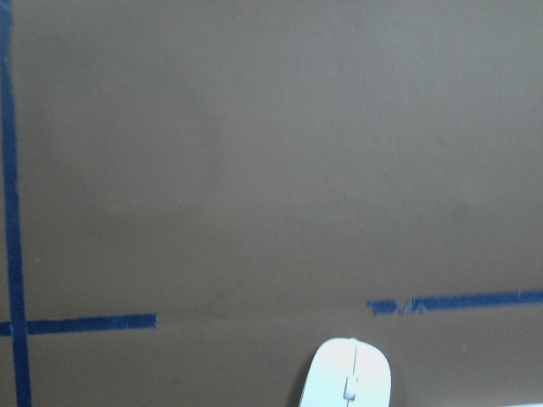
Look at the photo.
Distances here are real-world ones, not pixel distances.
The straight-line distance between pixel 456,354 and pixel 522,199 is 119 mm.
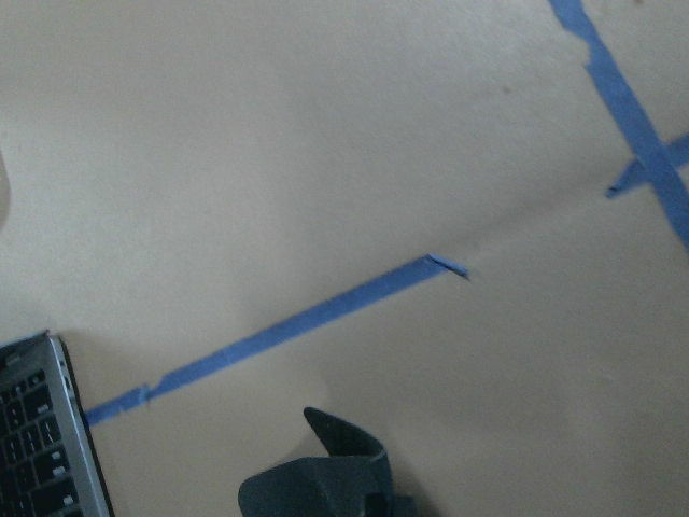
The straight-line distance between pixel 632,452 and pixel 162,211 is 249 mm.
